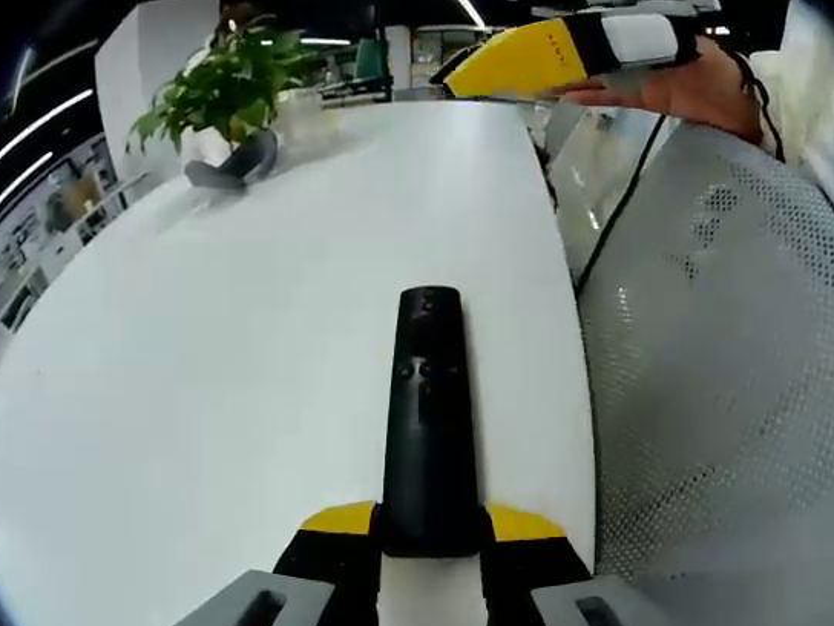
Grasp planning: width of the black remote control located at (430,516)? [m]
0.034 metres
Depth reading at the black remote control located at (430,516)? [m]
Looks like 0.102 metres.
